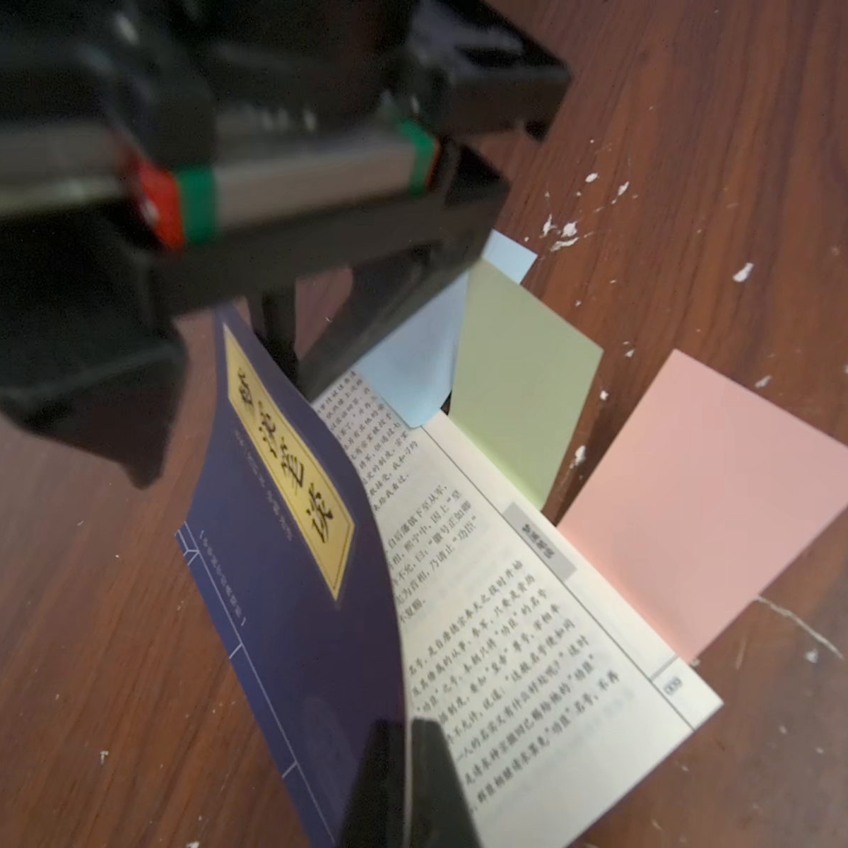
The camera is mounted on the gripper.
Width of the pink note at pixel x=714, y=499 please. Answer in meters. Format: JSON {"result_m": 0.072}
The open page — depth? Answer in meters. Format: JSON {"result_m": 0.155}
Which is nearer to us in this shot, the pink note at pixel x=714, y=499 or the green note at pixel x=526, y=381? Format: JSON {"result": "pink note"}
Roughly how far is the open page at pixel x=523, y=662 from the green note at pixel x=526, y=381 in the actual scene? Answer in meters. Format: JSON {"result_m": 0.092}
